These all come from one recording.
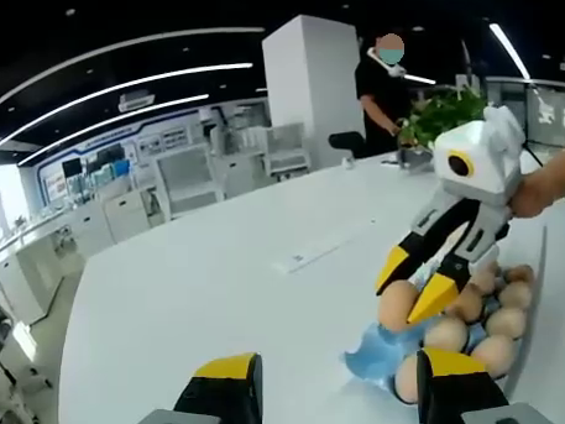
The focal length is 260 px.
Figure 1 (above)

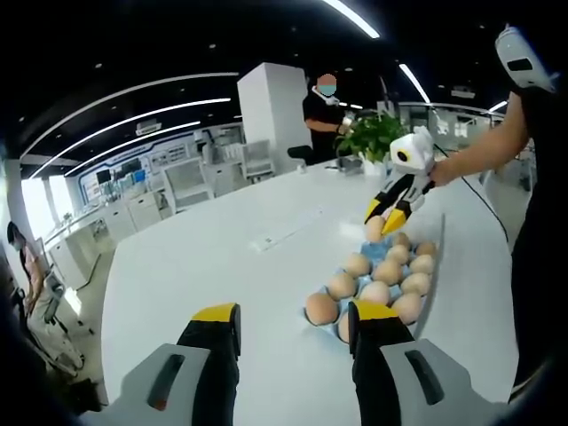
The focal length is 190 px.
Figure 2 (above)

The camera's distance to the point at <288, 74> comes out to 290.2 centimetres.
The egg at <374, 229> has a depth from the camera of 29.0 centimetres.
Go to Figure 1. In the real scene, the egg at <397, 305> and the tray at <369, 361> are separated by 6.5 centimetres, point to point.
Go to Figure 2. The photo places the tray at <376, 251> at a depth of 32.1 centimetres.
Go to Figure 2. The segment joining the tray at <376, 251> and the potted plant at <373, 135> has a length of 64.4 centimetres.
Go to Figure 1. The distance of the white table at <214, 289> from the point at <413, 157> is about 89.0 centimetres.
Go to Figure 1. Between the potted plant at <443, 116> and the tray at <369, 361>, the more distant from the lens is the potted plant.
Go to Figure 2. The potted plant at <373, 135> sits 74.5 centimetres from the camera.
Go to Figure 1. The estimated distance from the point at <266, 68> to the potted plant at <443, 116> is 373.0 centimetres.
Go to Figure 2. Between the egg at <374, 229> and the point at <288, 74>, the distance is 381.7 centimetres.
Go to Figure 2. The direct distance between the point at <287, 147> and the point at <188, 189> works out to 208.3 centimetres.
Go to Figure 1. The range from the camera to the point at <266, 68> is 375.7 centimetres.
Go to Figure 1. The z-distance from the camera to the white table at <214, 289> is 41.8 centimetres.
